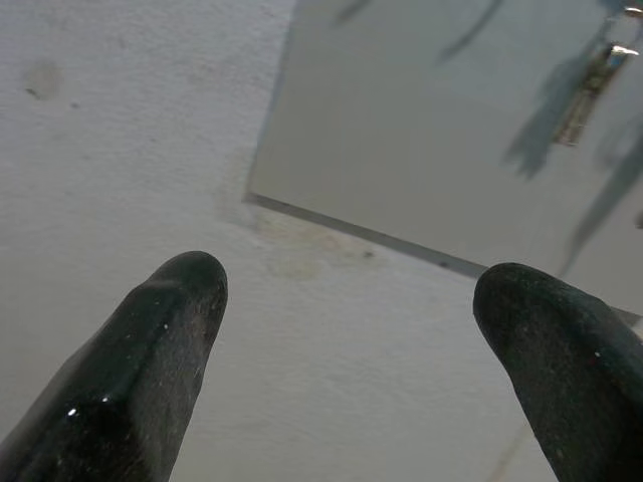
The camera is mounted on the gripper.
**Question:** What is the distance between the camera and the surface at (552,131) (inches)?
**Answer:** about 9.8 inches

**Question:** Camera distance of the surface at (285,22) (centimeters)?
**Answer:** about 23.8 centimeters

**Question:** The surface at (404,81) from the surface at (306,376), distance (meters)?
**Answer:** about 0.231 meters

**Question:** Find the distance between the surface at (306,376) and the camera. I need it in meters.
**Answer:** about 0.329 meters

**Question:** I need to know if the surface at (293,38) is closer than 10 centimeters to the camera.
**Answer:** no

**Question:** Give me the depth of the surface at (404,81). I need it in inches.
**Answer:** about 9.6 inches

